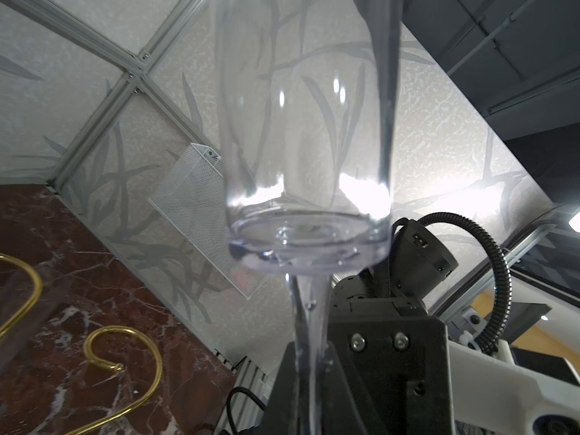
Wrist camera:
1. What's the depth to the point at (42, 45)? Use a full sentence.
The camera is separated from the point at (42, 45) by 520 millimeters.
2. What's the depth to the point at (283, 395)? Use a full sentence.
The camera is separated from the point at (283, 395) by 67 millimeters.
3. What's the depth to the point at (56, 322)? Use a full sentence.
The camera is separated from the point at (56, 322) by 500 millimeters.
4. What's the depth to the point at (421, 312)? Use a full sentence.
The camera is separated from the point at (421, 312) by 126 millimeters.
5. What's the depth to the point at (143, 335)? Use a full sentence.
The camera is separated from the point at (143, 335) by 582 millimeters.
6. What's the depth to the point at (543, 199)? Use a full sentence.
The camera is separated from the point at (543, 199) by 598 millimeters.
